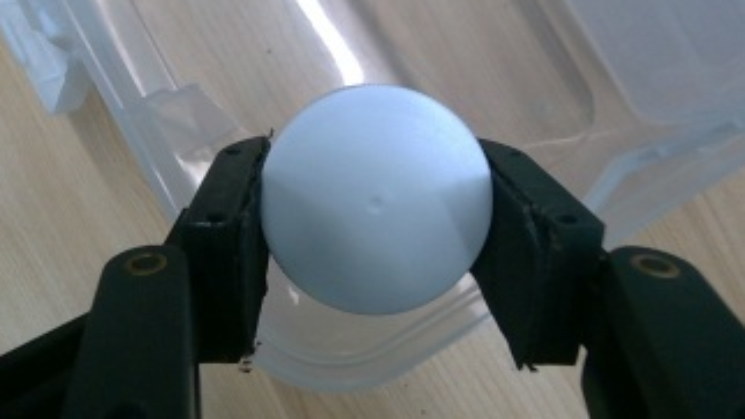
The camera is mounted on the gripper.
Prompt: Ignore everything else; how wide is the single smooth white round ball at pixel (378, 193)?
A) 2.6 inches
B) 1.6 inches
C) 4.3 inches
Response: B)

